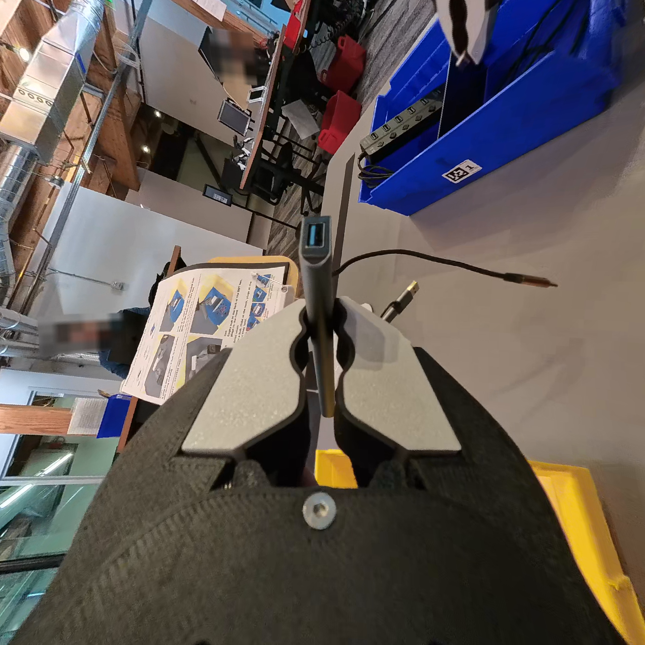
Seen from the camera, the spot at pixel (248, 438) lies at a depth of 6 cm.
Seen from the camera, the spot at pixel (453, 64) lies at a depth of 36 cm.
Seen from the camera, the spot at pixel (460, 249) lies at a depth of 38 cm.
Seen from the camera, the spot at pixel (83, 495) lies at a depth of 435 cm.
